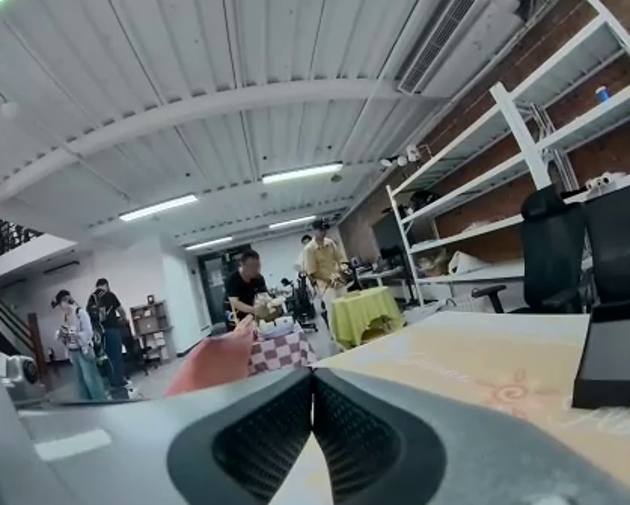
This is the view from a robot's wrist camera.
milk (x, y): Milk not visible.
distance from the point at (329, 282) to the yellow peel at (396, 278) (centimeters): Yellow peel not found.
